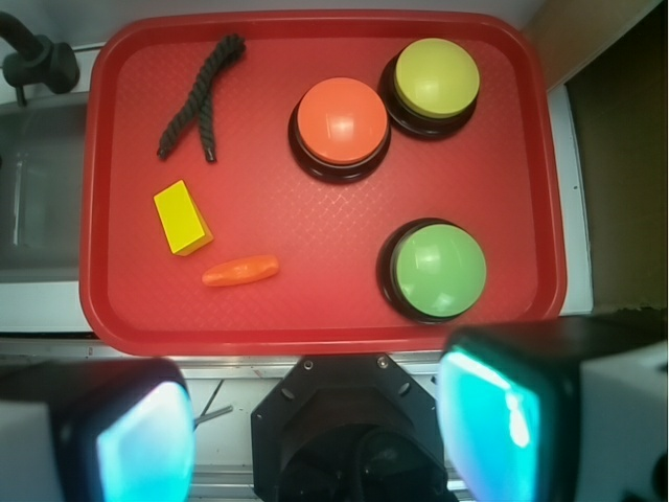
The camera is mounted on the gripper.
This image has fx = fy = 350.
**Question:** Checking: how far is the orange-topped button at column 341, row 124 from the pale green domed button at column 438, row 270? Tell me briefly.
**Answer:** Straight line: 13 cm.

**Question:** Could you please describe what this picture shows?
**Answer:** A red tray seen from above holds three domed buttons, a piece of dark rope, a yellow block and a small orange carrot-like object, with parts of a gripper at the bottom of the view.

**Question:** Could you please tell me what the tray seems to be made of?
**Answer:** The tray seems to be made of plastic.

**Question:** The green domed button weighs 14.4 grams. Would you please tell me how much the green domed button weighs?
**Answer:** The green domed button weighs 14.4 grams.

